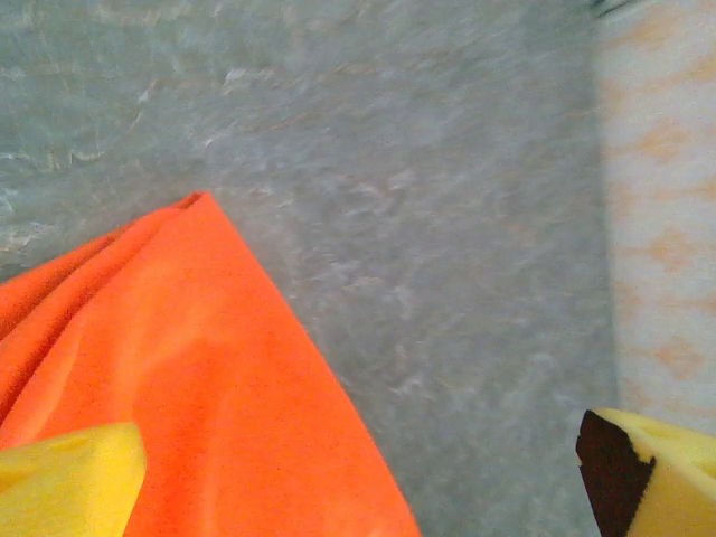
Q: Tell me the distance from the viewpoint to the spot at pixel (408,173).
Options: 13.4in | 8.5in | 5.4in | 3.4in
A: 13.4in
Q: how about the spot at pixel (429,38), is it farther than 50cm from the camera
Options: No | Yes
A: No
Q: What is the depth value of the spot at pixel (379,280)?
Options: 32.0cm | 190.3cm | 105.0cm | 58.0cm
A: 32.0cm
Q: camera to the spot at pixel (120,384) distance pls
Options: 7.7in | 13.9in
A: 7.7in
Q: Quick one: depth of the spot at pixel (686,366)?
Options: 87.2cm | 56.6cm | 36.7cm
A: 56.6cm
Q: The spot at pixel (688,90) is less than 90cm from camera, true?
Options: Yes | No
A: Yes
